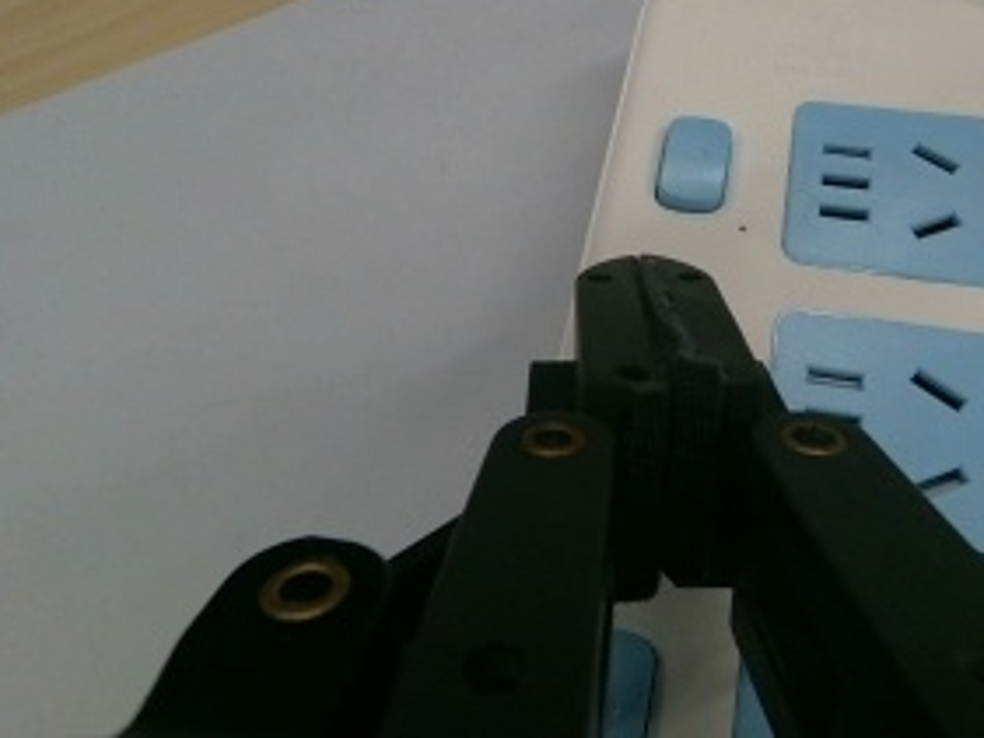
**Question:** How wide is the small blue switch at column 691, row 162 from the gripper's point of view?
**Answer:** About 0.4 inches, judging by the image.

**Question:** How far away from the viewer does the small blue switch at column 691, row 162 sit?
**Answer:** The depth is 5.1 inches.

